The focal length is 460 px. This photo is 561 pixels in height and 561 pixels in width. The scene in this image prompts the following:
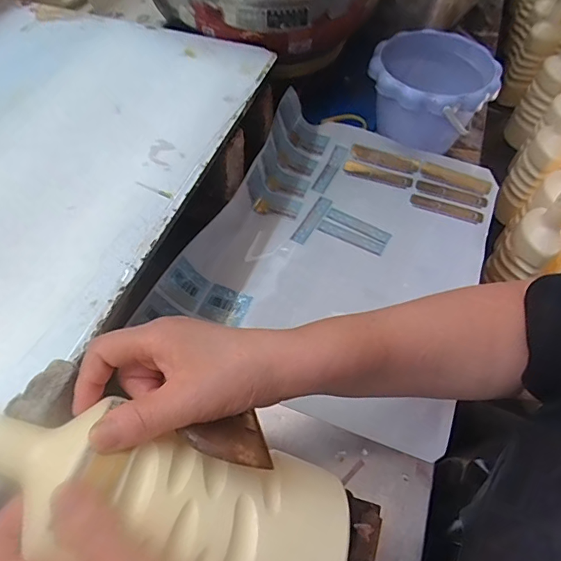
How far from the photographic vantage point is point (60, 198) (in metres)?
0.410

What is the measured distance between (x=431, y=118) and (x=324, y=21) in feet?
0.543

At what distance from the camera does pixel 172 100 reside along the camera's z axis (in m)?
0.485

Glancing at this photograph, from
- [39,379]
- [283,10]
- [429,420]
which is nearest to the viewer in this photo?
[39,379]

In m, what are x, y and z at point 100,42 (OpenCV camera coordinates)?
(-0.207, -0.274, 0.542)

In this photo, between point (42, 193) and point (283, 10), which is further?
point (283, 10)

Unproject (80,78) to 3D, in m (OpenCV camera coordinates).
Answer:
(-0.216, -0.219, 0.510)

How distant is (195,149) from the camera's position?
1.438 feet

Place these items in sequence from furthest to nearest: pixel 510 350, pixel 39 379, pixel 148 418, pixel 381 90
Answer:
pixel 381 90, pixel 510 350, pixel 39 379, pixel 148 418

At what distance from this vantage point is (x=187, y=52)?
0.529 meters

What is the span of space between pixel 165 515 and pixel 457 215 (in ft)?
1.607

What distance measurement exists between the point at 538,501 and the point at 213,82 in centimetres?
47.5

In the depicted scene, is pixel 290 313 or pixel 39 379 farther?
pixel 290 313

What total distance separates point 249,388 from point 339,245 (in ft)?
1.040

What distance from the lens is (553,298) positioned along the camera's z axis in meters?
0.357

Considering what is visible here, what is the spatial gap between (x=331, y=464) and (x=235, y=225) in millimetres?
294

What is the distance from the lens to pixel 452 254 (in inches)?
21.18

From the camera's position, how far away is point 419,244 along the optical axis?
0.548 meters

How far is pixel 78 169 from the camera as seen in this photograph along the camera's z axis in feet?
1.418

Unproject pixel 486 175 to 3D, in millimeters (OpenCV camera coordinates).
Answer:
(273, -138, 598)

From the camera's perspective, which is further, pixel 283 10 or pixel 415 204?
pixel 415 204

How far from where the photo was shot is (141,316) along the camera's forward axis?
45.5cm

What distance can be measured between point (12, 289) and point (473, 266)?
46.7cm
